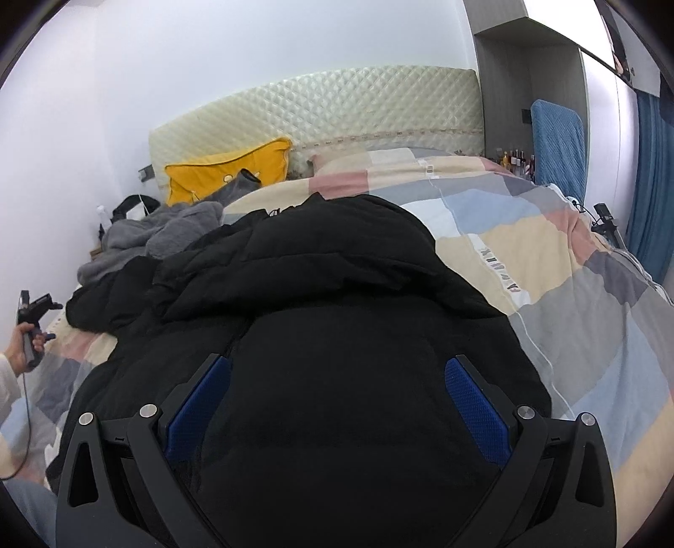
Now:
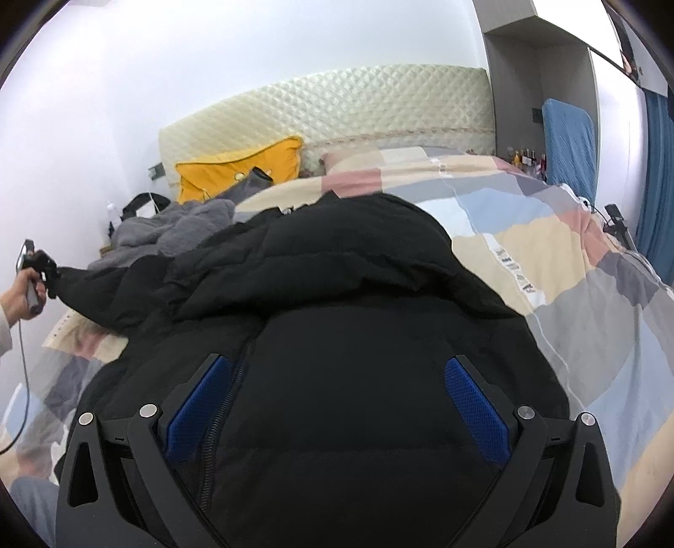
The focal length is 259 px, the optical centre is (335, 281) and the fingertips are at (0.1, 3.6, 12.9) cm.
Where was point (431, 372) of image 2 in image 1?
[412, 372]
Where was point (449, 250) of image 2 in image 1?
[432, 250]
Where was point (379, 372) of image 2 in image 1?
[357, 371]
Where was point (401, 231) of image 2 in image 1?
[382, 232]
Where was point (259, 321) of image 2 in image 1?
[244, 321]
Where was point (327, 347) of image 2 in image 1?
[308, 346]
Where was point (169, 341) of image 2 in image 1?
[158, 342]
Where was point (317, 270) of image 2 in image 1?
[299, 271]
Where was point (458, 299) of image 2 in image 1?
[440, 298]
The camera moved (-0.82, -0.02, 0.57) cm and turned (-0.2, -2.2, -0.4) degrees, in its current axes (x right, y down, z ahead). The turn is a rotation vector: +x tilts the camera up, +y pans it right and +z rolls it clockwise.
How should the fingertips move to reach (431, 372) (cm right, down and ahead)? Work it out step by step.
Same point in image 1: (412, 372)
Lens distortion: too large to triangulate
Depth by eye ≈ 19.1 cm
Right of the camera ≈ 7.8 cm
Down from the camera ≈ 7.4 cm
Offset = (right, down, depth) - fingertips = (7.8, 7.4, 19.1) - (0.1, 3.6, 12.9) = (7.7, 3.8, 6.2) cm
Would closing now pinch that exact spot? no
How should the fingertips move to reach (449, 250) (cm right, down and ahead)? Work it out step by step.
Same point in image 1: (432, 250)
Lens distortion: small
Corrected for the turn = (432, 250) rotated by (0.2, 2.2, 0.4) degrees = (444, 249)
Disparity in x = 444 - 449 = -5 px, too small to triangulate
Depth by eye ≈ 29.2 cm
Right of the camera ≈ 13.9 cm
Down from the camera ≈ -3.8 cm
Offset = (right, down, depth) - fingertips = (13.9, -3.8, 29.2) - (0.1, 3.6, 12.9) = (13.8, -7.4, 16.3) cm
Would closing now pinch that exact spot? no
